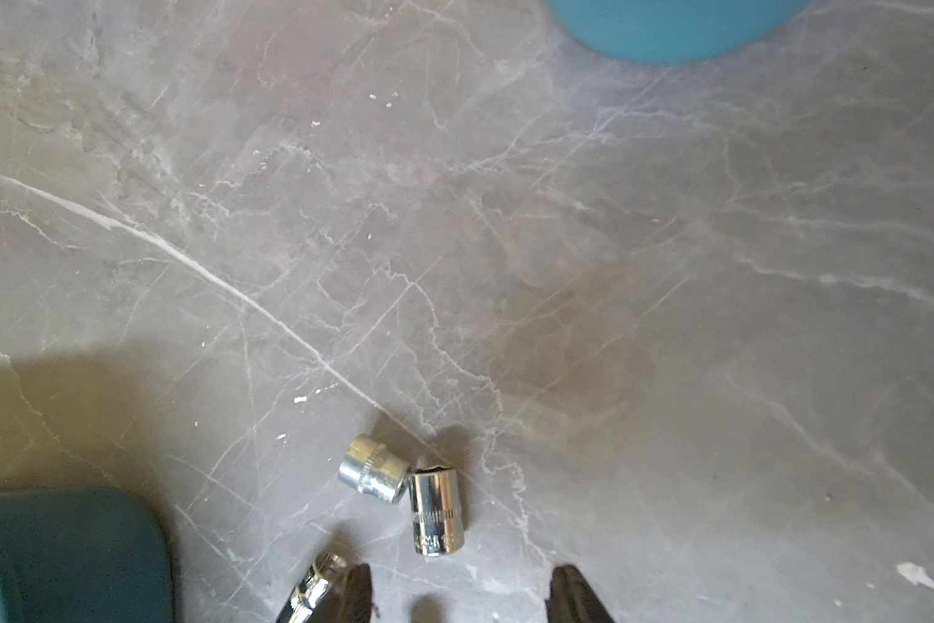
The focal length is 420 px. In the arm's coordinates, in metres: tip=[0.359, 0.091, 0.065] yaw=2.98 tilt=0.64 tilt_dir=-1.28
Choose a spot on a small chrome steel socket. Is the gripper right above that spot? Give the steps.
Small chrome steel socket: pixel (329, 566)
Going straight down, the gripper lands at: (497, 518)
Error right in the image ≈ -0.064 m
Error up in the image ≈ -0.020 m
Image right, in the arm's axes = (cos(yaw), sin(yaw)) = (cos(2.98), sin(2.98)) = (-0.987, 0.161)
Image up, in the arm's axes = (-sin(yaw), cos(yaw)) = (-0.161, -0.987)
Move = error right × image right + error up × image up = -0.064 × (-0.987, 0.161) + (-0.020) × (-0.161, -0.987) = (0.066, 0.009) m
Target = tip + move = (0.359, 0.091) + (0.066, 0.009) = (0.425, 0.100) m
Distance to move = √(0.066² + 0.009²) = 0.067 m
Lined up (within 0.02 m)? 0.067 ≥ 0.02, so no
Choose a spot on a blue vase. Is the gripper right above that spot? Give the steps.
Blue vase: pixel (643, 18)
Going straight down, the gripper lands at: (497, 518)
Error right in the image ≈ 0.050 m
Error up in the image ≈ 0.147 m
Image right, in the arm's axes = (cos(yaw), sin(yaw)) = (cos(2.98), sin(2.98)) = (-0.987, 0.161)
Image up, in the arm's axes = (-sin(yaw), cos(yaw)) = (-0.161, -0.987)
Move = error right × image right + error up × image up = 0.050 × (-0.987, 0.161) + 0.147 × (-0.161, -0.987) = (-0.073, -0.137) m
Target = tip + move = (0.359, 0.091) + (-0.073, -0.137) = (0.286, -0.046) m
Distance to move = √((-0.073)² + (-0.137)²) = 0.155 m
Lined up (within 0.02 m)? 0.155 ≥ 0.02, so no
